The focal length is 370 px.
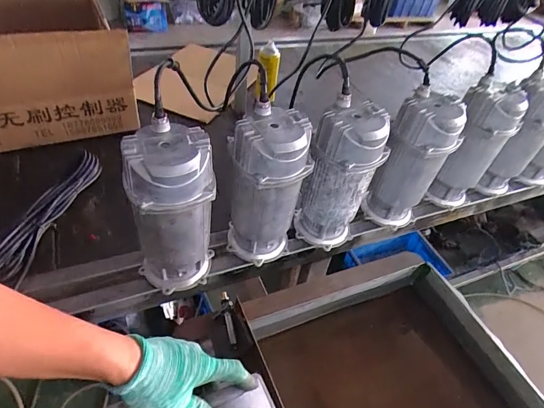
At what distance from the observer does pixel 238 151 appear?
59.5 cm

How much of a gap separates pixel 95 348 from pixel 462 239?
2.00 metres

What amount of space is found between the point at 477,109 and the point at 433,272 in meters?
0.36

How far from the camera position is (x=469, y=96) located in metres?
0.80

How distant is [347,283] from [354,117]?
33.0 cm

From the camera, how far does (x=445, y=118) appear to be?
0.69 m

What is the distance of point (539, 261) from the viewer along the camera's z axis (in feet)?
6.41

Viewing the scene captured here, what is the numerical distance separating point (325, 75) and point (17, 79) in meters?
0.91

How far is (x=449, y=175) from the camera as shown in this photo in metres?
0.90

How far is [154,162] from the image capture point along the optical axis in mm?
503

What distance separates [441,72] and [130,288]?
150.6cm

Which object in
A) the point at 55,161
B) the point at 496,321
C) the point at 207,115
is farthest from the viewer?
the point at 496,321

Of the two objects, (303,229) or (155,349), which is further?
(303,229)

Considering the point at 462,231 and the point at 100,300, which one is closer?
the point at 100,300

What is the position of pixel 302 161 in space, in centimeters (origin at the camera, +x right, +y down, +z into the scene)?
(4.8, -6.9, 60.0)

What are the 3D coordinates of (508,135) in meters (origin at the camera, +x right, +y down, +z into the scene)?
(0.509, -0.148, 0.803)

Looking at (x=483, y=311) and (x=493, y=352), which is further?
(x=483, y=311)

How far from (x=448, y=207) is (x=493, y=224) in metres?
1.40

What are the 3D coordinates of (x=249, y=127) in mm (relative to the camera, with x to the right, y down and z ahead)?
(-35, -118, 576)

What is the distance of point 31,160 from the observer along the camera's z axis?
0.94m

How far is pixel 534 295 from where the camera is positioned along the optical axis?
1814mm

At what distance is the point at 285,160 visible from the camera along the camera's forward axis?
0.57 m

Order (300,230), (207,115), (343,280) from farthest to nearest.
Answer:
(207,115), (300,230), (343,280)
